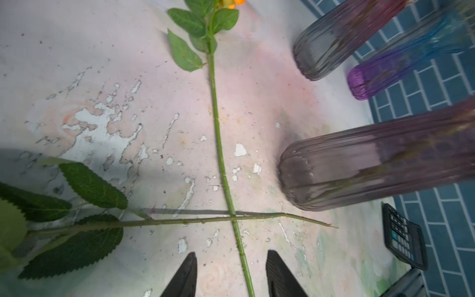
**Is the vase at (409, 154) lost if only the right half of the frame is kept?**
no

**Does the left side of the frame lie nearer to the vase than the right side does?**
no

